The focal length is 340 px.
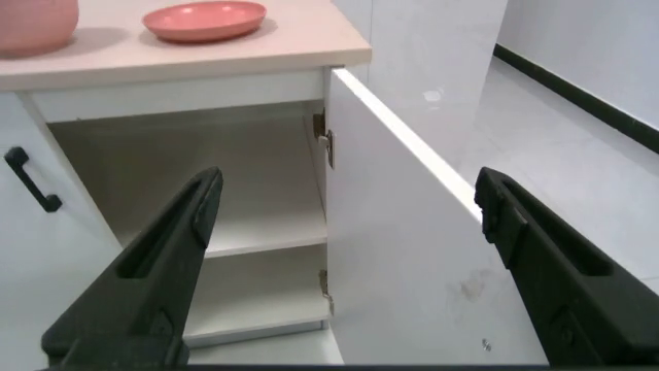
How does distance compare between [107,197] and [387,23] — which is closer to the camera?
[107,197]

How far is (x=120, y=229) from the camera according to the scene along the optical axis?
65.6cm

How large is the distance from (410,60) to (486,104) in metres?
0.905

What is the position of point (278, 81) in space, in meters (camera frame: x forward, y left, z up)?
(0.409, 0.059, 0.126)

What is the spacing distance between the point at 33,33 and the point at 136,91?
0.133 metres

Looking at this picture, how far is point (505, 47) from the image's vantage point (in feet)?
6.872

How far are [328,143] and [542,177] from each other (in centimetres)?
120.3

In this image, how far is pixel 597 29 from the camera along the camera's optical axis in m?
1.538

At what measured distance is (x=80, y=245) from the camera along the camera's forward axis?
0.536m

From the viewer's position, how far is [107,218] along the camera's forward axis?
67.7 centimetres

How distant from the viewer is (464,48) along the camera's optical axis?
1037 millimetres

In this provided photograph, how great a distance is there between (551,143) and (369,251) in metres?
1.453

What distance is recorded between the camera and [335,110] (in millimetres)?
419

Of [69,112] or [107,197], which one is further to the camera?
[107,197]

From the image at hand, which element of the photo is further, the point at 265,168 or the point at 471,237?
the point at 265,168

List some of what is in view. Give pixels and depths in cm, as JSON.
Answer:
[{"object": "cupboard shelf", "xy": [268, 232], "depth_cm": 64.6}]

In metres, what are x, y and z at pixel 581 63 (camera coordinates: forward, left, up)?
(1.648, -1.248, 0.604)

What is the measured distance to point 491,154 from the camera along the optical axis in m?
1.445
